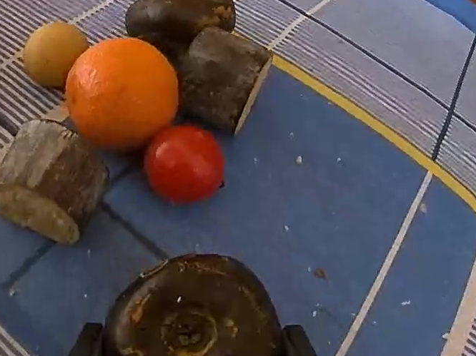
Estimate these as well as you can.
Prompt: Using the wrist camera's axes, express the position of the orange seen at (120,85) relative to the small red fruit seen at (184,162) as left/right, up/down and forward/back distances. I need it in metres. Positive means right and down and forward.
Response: [-0.020, -0.025, -0.003]

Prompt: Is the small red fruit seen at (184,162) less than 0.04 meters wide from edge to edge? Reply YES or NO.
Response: YES

